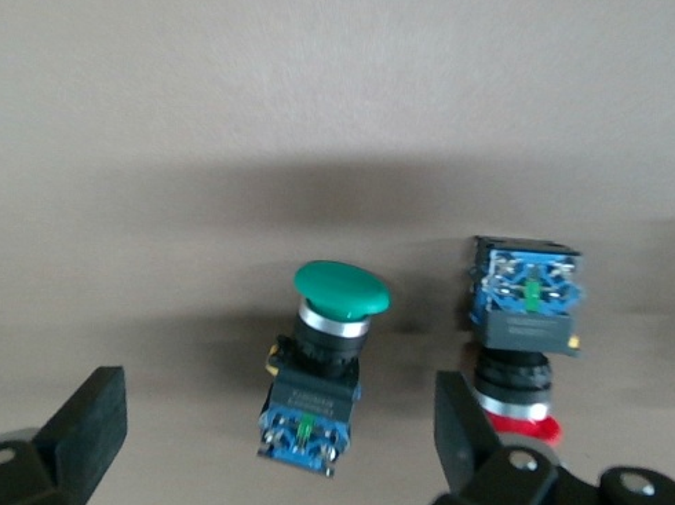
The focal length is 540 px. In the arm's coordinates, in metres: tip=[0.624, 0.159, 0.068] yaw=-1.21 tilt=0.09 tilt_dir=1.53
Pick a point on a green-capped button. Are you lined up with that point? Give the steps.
Green-capped button: at (342, 292)
Where the gripper would land: (300, 335)
Error right in the image ≈ 0.017 m
Error up in the image ≈ 0.017 m
Image right, in the arm's axes = (cos(yaw), sin(yaw)) = (cos(-1.21), sin(-1.21)) = (0.353, -0.936)
Image up, in the arm's axes = (-sin(yaw), cos(yaw)) = (0.936, 0.353)
Move = error right × image right + error up × image up = 0.017 × (0.353, -0.936) + 0.017 × (0.936, 0.353) = (0.022, -0.010) m
New position = tip + move = (0.624, 0.159) + (0.022, -0.010) = (0.646, 0.149) m
Distance to move = √(0.022² + (-0.010)²) = 0.024 m
Lined up (within 0.02 m)? 0.024 ≥ 0.02, so no
